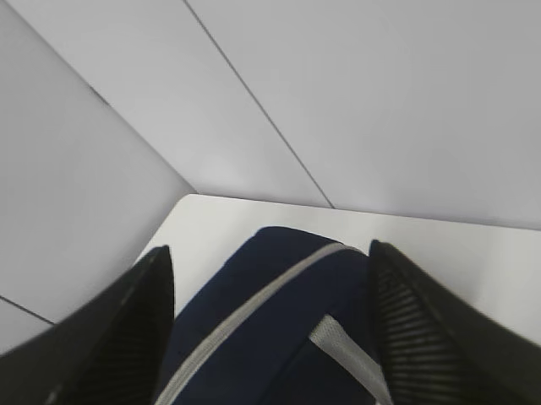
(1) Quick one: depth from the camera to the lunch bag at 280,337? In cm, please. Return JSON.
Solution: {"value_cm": 28.4}
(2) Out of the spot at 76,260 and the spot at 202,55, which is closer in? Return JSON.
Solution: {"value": "spot at 202,55"}
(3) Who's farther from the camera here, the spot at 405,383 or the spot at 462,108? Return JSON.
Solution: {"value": "spot at 462,108"}
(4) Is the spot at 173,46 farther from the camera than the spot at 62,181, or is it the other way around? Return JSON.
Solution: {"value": "spot at 62,181"}
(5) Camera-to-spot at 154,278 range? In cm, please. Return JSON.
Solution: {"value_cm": 10.0}
